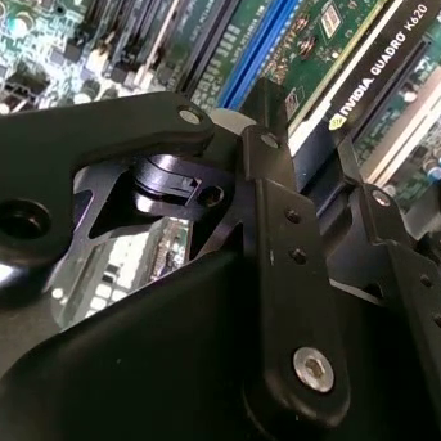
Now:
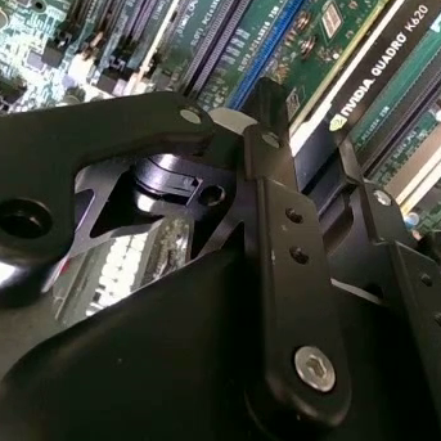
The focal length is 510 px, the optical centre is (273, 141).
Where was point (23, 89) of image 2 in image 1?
[47, 83]
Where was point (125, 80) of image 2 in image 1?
[134, 72]
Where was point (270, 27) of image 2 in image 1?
[258, 24]
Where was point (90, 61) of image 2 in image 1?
[105, 56]
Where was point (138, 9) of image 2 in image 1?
[144, 11]
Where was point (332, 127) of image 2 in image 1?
moved
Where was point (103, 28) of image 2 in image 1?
[115, 28]
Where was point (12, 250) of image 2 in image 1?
on the gripper
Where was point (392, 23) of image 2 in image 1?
moved
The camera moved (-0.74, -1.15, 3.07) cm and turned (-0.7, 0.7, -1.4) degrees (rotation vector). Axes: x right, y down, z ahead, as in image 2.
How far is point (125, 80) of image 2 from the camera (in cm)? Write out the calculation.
Same point in image 1: (134, 72)
Lens distortion: small
Corrected for the turn = (134, 72) rotated by (0.7, -0.7, 1.4) degrees = (129, 62)
Parallax in y = 62 - 80 = -18 px
Pixels from centre = 62 - 141 = -79 px
Depth = (focal length * move down - pixels from centre * move ahead) / parallax = (510 * (-1.15) - (-79) * 3.07) / (-18) = (-586.5 - (-242.53)) / (-18) = -343.97 / (-18) = 19.1 cm
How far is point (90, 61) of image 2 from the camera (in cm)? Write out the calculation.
Same point in image 1: (105, 56)
Lens distortion: small
Corrected for the turn = (105, 56) rotated by (0.7, -0.7, 1.4) degrees = (100, 45)
Parallax in y = 45 - 61 = -16 px
Pixels from centre = 45 - 141 = -96 px
Depth = (focal length * move down - pixels from centre * move ahead) / parallax = (510 * (-1.15) - (-96) * 3.07) / (-16) = (-586.5 - (-294.72)) / (-16) = -291.78 / (-16) = 18.2 cm
